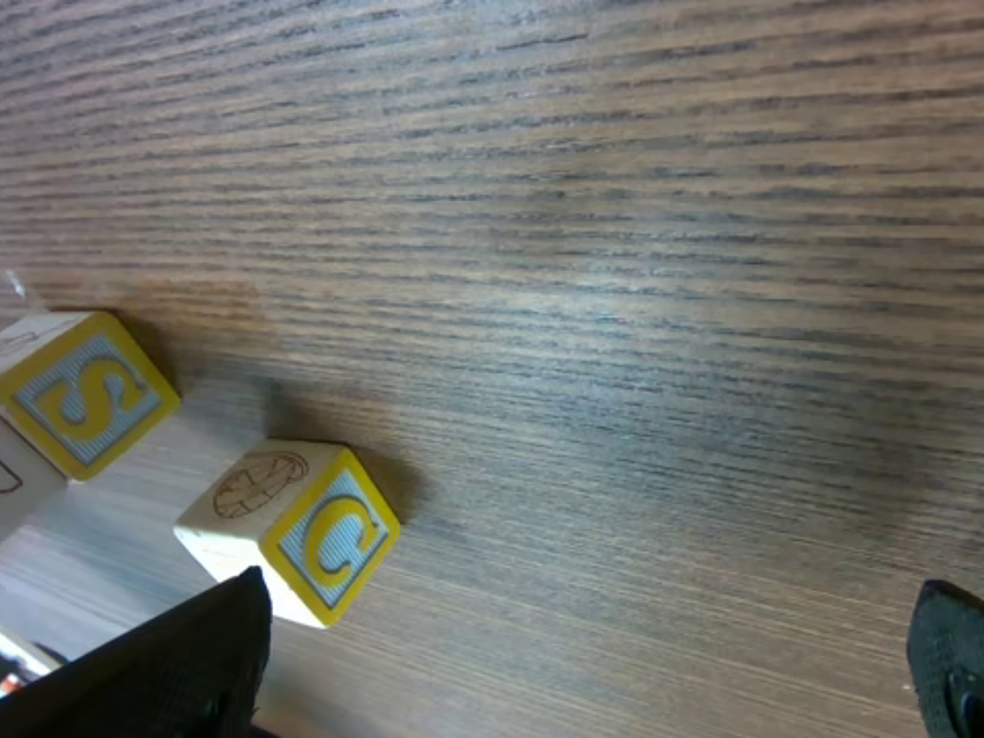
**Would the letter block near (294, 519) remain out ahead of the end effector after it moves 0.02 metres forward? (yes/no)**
Yes

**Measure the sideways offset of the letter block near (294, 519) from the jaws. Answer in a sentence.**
The left/right gap between the gripper fingers and the letter block near (294, 519) measures 0.061 metres to the left.

